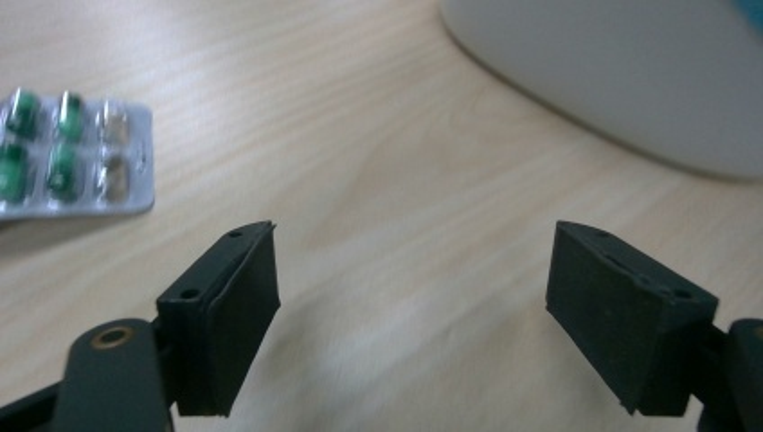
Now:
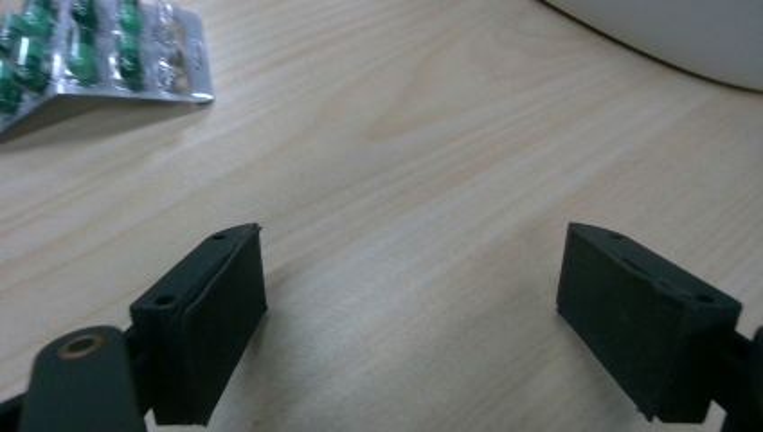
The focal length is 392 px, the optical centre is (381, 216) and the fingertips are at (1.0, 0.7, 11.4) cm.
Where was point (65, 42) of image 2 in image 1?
out of view
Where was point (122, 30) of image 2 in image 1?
[60, 137]
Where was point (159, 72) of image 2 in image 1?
[95, 180]
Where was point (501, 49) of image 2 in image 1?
[456, 135]
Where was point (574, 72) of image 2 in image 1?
[533, 159]
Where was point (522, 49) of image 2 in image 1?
[479, 134]
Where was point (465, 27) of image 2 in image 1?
[420, 111]
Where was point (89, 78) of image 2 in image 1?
[16, 196]
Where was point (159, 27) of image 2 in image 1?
[102, 128]
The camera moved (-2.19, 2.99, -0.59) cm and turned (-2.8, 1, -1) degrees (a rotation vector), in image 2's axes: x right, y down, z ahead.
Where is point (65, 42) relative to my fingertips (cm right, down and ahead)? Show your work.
Match in image 1: out of view, so can't triangulate
Depth ≈ 12.7 cm
Right of the camera ≈ -10.4 cm
Down from the camera ≈ -5.7 cm
From the fingertips = (right, down, depth) − fingertips = (-10.4, -5.7, 12.7) − (1.0, 0.7, 11.4) = (-11.4, -6.4, 1.3) cm
Between the fingers? no
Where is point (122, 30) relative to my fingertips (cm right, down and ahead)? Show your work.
Match in image 1: (60, 137)
Lens distortion: small
With the camera's turn undone = (60, 137) rotated by (2.8, -1, 1) degrees = (46, 110)
Parallax in y = 110 − 30 = 80 px
Pixels from centre = 110 − 216 = -106 px
Depth = (focal length × move down − pixels from centre × move ahead) ÷ parallax = (392 × 2.99 − (-106) × (-0.59)) ÷ 80 = (1172.08 − 62.54) ÷ 80 = 1109.54 ÷ 80 = 13.9 cm
Right of the camera ≈ -9.3 cm
Down from the camera ≈ -6.7 cm
From the fingertips = (right, down, depth) − fingertips = (-9.3, -6.7, 13.9) − (1.0, 0.7, 11.4) = (-10.3, -7.4, 2.5) cm
Between the fingers? no
